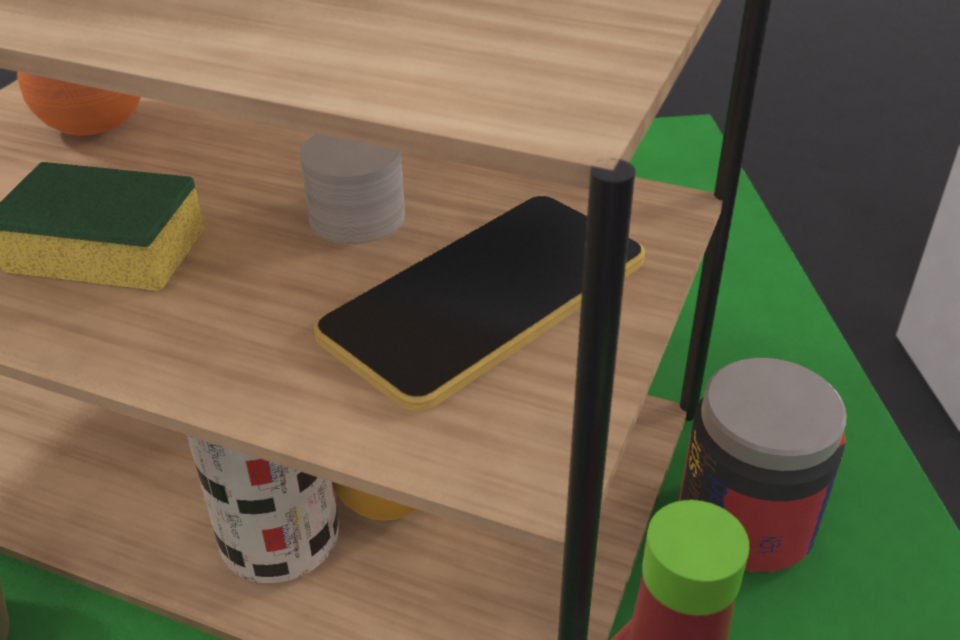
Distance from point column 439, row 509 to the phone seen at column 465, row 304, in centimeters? About 11 centimeters.
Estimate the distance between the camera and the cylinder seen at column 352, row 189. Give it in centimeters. About 50 centimeters.
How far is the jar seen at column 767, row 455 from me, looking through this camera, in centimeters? About 51 centimeters.
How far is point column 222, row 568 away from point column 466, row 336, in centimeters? About 22 centimeters.
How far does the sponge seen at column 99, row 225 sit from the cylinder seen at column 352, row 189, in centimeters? About 12 centimeters.
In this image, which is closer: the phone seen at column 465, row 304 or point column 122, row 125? The phone seen at column 465, row 304.
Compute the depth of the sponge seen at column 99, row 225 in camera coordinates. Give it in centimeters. About 48 centimeters.
